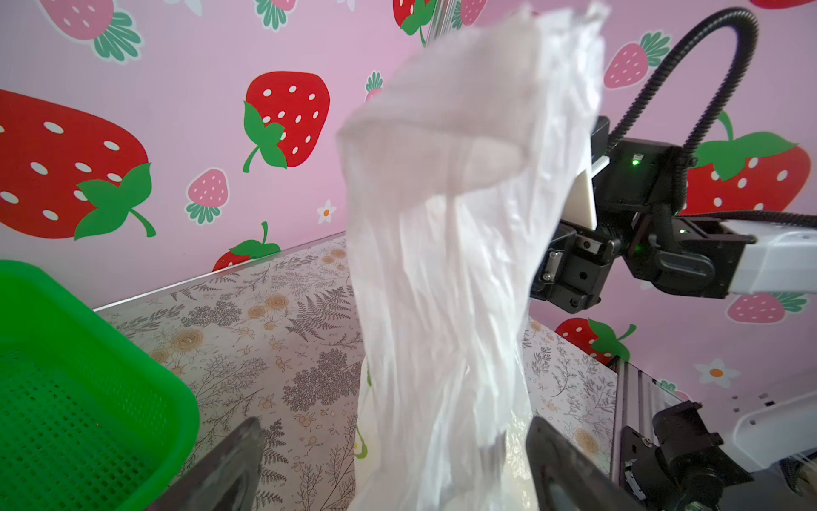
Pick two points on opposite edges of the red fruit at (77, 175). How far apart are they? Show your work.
True size ≈ 16.0 cm
Endpoints: (77, 110), (77, 238)
Size in pixels = 238 − 110 = 128 px
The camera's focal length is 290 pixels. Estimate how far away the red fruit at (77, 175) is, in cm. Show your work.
Distance = focal length × true size / size in pixels = 290 × 16.0 / 128 = 36.2 cm
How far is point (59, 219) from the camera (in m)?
0.377
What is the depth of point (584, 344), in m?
0.728
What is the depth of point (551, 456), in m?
0.078
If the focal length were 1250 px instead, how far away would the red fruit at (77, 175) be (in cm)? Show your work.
Distance = focal length × true size / size in pixels = 1250 × 16.0 / 128 = 156.2 cm
